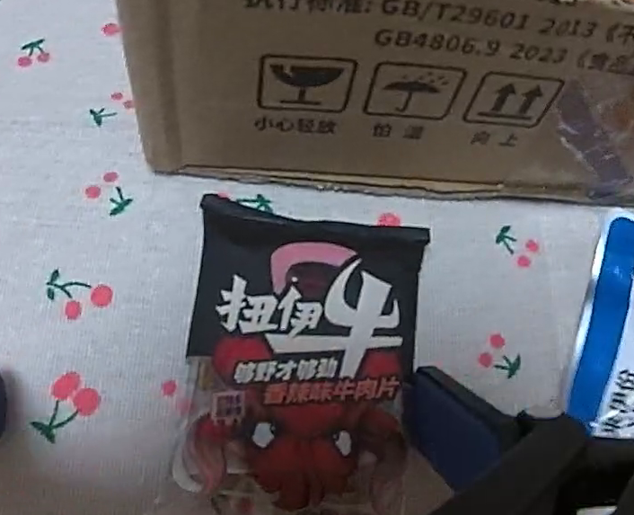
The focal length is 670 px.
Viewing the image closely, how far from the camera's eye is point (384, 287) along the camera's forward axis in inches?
6.54

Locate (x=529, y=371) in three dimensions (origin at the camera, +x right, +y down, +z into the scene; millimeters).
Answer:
(57, 30, 170)

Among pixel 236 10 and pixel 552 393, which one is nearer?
pixel 236 10

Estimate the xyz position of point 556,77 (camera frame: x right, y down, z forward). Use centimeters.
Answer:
(5.4, -3.9, 13.9)

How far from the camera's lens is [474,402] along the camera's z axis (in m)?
0.123

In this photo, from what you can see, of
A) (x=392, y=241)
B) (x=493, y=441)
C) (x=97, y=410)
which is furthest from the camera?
(x=392, y=241)

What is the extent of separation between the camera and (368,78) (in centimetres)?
14.0

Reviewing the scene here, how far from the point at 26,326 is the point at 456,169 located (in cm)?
11.8

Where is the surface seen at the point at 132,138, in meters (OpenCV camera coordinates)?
(-0.052, -0.033, 0.181)

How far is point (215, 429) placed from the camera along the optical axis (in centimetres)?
15.0

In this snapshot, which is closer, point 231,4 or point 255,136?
point 231,4

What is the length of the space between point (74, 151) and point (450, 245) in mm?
108

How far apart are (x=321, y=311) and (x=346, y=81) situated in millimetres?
55

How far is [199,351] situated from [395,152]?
69 mm

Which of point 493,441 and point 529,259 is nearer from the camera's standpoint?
point 493,441

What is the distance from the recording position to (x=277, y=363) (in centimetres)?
15.5

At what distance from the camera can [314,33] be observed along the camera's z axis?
12.6 centimetres

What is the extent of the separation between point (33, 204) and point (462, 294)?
0.118m

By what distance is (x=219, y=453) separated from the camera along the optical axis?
0.487ft

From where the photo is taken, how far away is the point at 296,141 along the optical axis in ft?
0.532

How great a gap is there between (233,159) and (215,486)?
0.082m

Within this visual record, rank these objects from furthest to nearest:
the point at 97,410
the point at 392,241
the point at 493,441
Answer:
the point at 392,241 > the point at 97,410 > the point at 493,441

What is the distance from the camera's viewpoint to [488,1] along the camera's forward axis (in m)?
0.117
